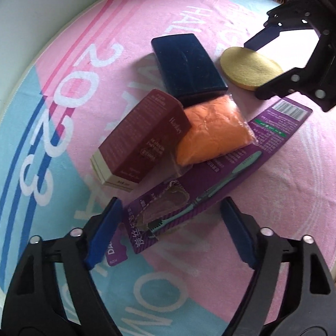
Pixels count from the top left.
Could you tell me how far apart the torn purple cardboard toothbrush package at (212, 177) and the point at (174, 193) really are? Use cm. I get 2.8 centimetres.
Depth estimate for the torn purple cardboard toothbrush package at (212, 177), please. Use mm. 108 millimetres, roughly.
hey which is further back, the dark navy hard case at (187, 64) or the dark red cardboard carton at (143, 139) The dark navy hard case is further away.
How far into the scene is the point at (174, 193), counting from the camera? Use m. 0.109 metres.
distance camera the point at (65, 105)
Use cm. 14.5 centimetres or so.
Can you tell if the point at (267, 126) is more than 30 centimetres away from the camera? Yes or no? no
